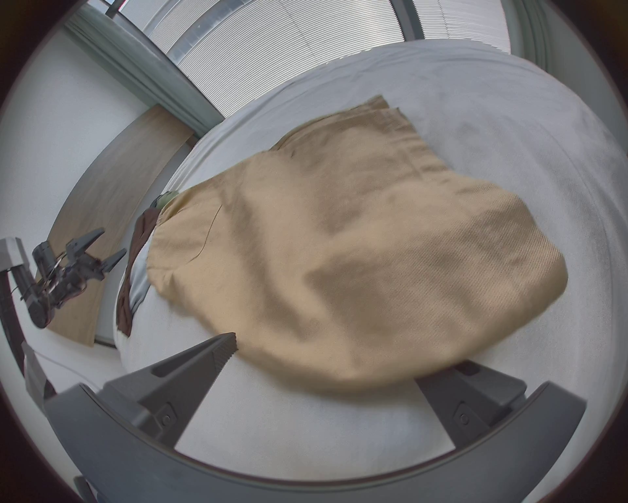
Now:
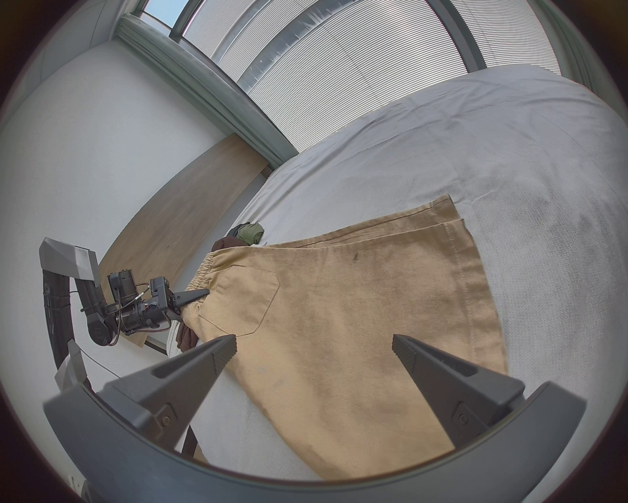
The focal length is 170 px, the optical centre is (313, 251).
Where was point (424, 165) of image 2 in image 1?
[315, 111]
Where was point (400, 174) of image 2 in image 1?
[294, 121]
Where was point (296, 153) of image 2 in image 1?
[222, 119]
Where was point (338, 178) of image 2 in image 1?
[247, 135]
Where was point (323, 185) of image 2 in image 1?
[234, 143]
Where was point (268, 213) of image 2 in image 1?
[187, 180]
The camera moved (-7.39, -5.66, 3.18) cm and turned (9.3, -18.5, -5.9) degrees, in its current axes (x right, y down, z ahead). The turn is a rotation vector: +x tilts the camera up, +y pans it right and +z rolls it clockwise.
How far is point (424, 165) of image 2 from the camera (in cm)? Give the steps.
Same point in image 1: (315, 111)
Lens distortion: too large to triangulate
Depth by eye ≈ 23.3 cm
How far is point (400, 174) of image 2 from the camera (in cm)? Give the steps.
Same point in image 1: (294, 121)
Lens distortion: too large to triangulate
Depth by eye ≈ 26.1 cm
